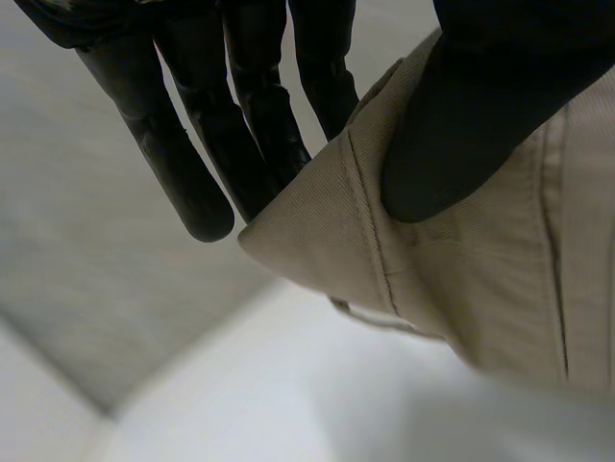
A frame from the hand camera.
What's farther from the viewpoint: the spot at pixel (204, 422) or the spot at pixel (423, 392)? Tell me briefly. I'd go with the spot at pixel (204, 422).
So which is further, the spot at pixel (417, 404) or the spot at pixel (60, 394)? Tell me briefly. The spot at pixel (60, 394) sits farther back.
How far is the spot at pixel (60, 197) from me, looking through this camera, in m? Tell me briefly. About 0.560 m.
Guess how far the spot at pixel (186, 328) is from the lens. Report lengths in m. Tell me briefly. 0.632 m.
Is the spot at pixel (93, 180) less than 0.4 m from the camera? nope
